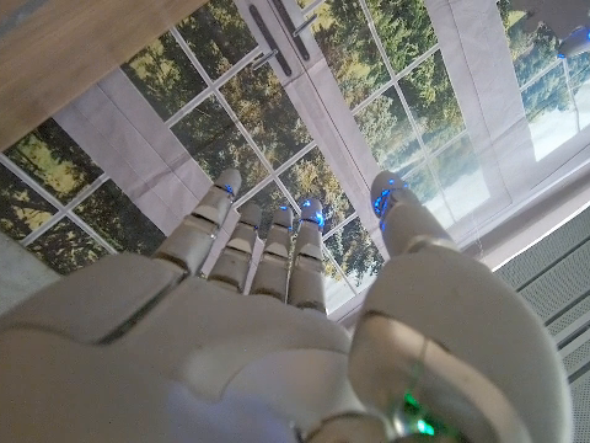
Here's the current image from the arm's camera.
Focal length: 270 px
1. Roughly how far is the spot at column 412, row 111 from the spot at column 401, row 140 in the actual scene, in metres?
roughly 0.063 m
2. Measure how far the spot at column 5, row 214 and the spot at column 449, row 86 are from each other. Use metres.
roughly 0.958 m
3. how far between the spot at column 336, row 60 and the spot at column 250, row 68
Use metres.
roughly 0.176 m
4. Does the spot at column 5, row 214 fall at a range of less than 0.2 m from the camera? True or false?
false
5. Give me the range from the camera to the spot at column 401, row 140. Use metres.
roughly 0.647 m
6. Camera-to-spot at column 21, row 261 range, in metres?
roughly 0.581 m
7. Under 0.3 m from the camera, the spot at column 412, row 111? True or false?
false
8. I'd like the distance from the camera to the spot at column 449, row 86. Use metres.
roughly 0.625 m
